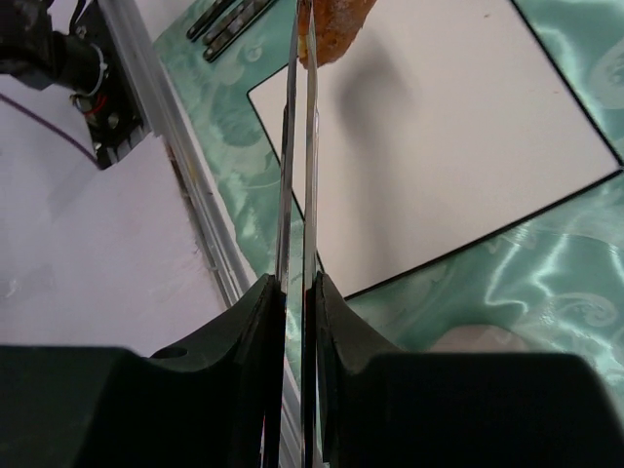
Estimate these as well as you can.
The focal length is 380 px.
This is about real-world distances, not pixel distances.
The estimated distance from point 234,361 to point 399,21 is 31.1 centimetres.
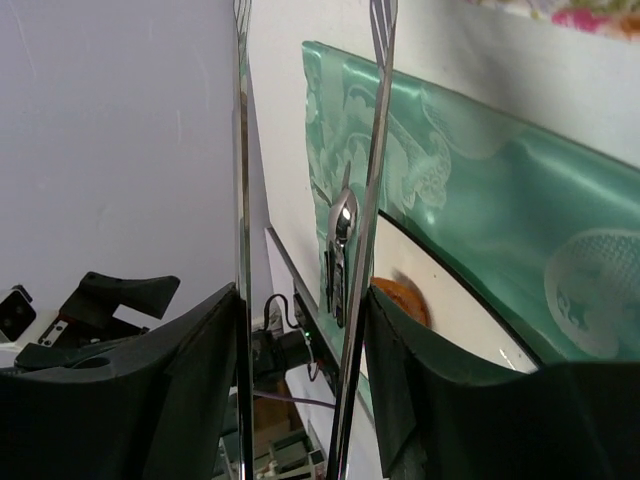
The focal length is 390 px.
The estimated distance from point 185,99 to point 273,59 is 24.8 centimetres.
